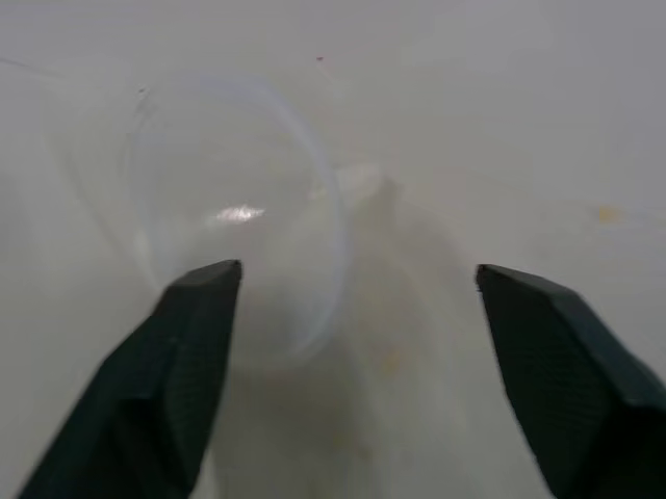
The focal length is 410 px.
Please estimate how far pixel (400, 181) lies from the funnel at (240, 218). Around 5.6 centimeters
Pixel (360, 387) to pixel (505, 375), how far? Around 4.0 centimeters
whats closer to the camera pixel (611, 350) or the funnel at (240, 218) Pixel (611, 350)
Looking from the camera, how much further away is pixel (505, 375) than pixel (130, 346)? Around 2.2 centimeters
